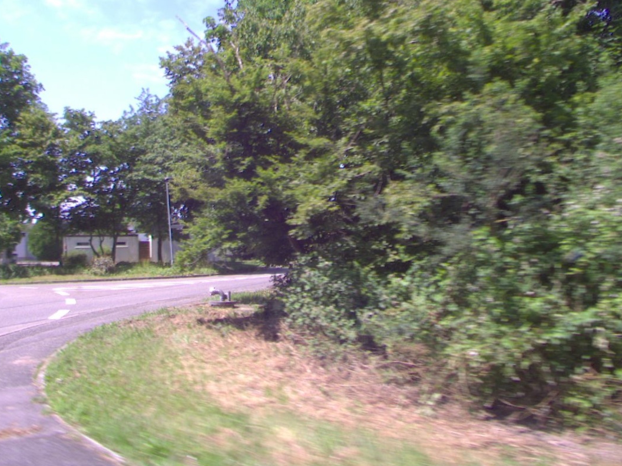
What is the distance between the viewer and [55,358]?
6810 millimetres

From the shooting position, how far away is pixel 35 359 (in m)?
6.87

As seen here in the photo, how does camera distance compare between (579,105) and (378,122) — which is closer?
(579,105)

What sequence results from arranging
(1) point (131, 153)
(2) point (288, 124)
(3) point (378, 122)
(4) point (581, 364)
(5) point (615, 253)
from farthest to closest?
(1) point (131, 153) → (2) point (288, 124) → (3) point (378, 122) → (4) point (581, 364) → (5) point (615, 253)

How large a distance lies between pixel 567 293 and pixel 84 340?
6.43 metres

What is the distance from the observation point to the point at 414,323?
9024 millimetres

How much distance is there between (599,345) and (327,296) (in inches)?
179

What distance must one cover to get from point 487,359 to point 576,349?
1046 mm

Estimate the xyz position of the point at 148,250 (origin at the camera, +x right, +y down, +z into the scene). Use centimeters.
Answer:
(-1337, 135, 4615)

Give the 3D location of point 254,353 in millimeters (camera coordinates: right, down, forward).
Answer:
(-887, 1774, 8748)

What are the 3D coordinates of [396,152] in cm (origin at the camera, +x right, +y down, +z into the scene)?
(141, -129, 991)

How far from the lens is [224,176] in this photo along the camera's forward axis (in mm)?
11667

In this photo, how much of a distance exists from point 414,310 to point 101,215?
29.2 meters

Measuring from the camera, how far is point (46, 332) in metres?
9.14

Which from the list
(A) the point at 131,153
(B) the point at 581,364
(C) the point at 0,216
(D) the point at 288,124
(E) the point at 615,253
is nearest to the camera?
(E) the point at 615,253

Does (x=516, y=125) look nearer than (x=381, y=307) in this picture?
Yes

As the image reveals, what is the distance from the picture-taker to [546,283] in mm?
7363

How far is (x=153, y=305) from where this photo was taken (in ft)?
44.8

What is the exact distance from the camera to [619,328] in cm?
619

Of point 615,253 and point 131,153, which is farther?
point 131,153

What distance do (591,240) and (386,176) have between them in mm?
4375

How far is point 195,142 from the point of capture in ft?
36.3

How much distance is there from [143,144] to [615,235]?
102 ft
